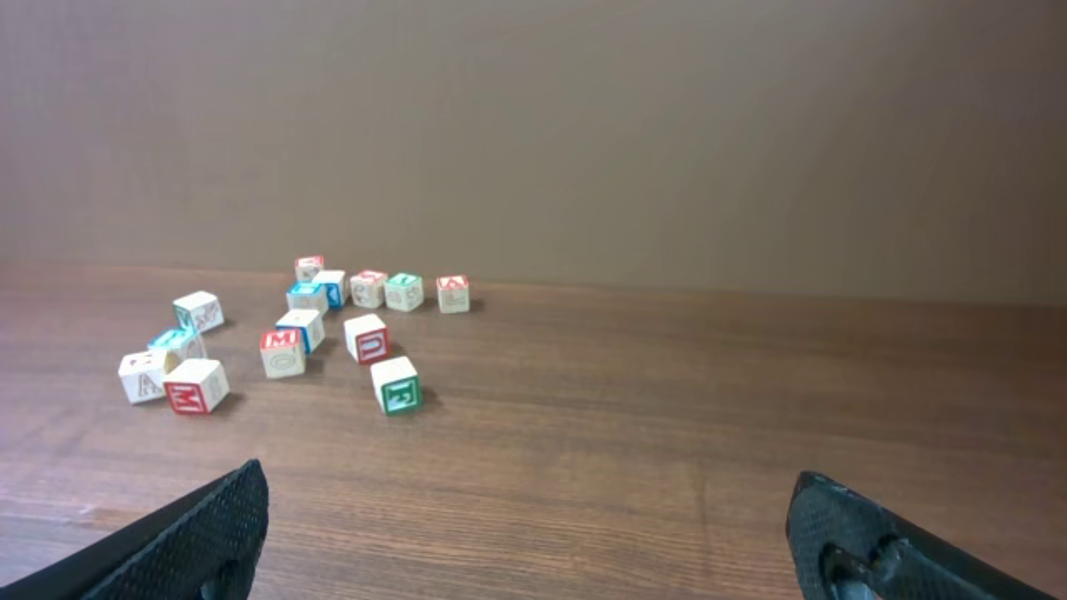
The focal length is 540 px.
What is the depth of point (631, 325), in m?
0.545
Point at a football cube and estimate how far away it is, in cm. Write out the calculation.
Position in the image: (145, 365)
Edge pixels: (145, 353), (154, 398)
Size in the image = √((154 − 145)² + (398 − 353)²) = 46 px
Real size ≈ 3.8 cm
Depth = focal length × real size / size in the image = 540 × 3.8 / 46 = 44.6 cm
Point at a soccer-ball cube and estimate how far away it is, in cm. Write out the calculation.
Position in the image: (279, 342)
Edge pixels: (279, 330), (286, 376)
Size in the image = √((286 − 279)² + (376 − 330)²) = 47 px
Real size ≈ 4.0 cm
Depth = focal length × real size / size in the image = 540 × 4.0 / 47 = 46.0 cm
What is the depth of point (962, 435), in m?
0.391
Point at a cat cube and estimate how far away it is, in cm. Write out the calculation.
Position in the image: (197, 385)
Edge pixels: (196, 359), (196, 412)
Size in the image = 412 − 359 = 53 px
Real size ≈ 4.2 cm
Depth = focal length × real size / size in the image = 540 × 4.2 / 53 = 42.8 cm
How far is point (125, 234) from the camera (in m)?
0.680
